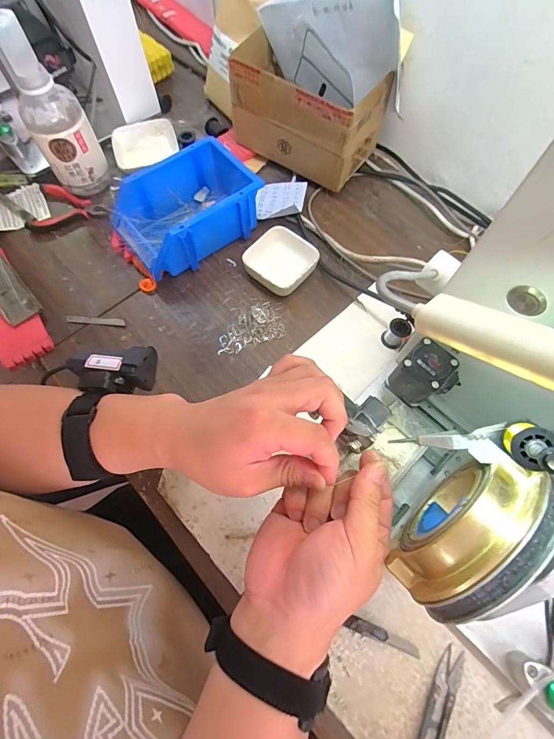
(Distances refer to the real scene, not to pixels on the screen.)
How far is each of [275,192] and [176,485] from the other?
1.462ft

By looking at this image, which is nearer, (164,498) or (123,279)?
(164,498)

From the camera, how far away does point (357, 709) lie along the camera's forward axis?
1.101 ft

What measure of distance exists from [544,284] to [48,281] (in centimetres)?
57.4

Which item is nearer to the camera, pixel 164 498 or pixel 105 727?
pixel 105 727

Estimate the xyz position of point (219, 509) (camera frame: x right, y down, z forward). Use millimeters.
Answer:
(-62, 151, 399)

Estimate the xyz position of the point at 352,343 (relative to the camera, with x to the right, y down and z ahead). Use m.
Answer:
(0.096, -0.033, 0.475)

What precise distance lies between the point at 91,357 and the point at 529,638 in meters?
0.479

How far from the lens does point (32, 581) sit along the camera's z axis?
9.36 inches

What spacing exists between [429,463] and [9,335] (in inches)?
20.75

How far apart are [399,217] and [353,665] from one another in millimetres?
570

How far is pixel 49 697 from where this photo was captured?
220 millimetres

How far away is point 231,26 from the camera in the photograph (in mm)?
578

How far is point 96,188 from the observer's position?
0.572 m

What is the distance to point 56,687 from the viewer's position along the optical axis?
227mm

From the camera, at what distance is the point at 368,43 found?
18.65 inches

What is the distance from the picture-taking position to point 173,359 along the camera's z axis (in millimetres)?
469

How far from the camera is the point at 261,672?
0.754ft

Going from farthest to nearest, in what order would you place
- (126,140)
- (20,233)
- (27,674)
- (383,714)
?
(126,140) > (20,233) > (383,714) > (27,674)

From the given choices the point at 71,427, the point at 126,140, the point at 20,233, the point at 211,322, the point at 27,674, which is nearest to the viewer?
the point at 27,674

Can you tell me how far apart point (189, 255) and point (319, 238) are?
0.629ft

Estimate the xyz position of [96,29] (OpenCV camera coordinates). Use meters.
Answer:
(-0.374, -0.702, 0.766)
